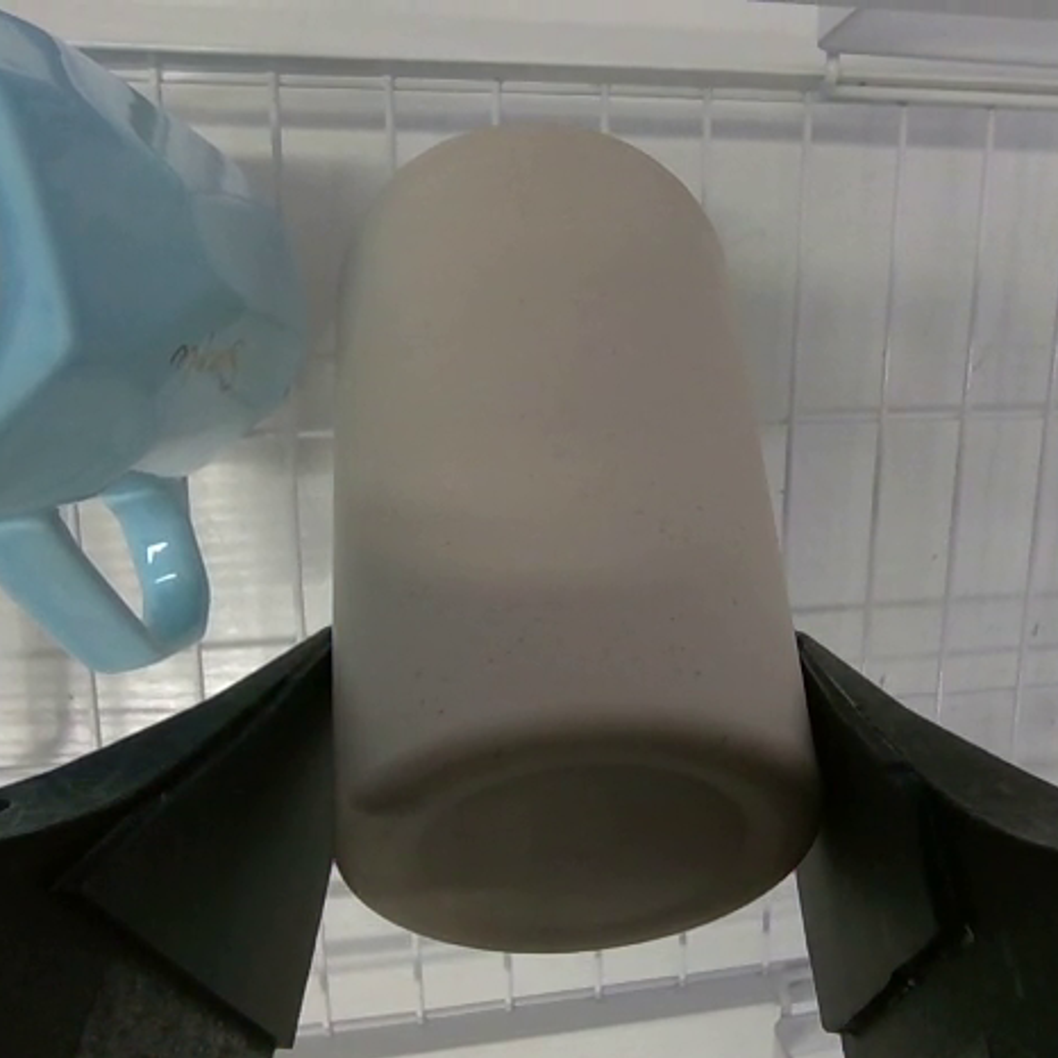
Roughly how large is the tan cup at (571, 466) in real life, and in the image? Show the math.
Real size ≈ 12.7 cm
Edge pixels: (565, 131), (580, 948)
Apparent size = √((580 − 565)² + (948 − 131)²) = 817 px
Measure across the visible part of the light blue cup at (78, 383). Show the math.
Real size ≈ 9.9 cm
Edge pixels: (78, 53), (78, 657)
Apparent size = 657 − 53 = 604 px
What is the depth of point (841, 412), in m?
0.29
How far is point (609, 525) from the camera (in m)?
0.11
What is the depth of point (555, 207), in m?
0.14
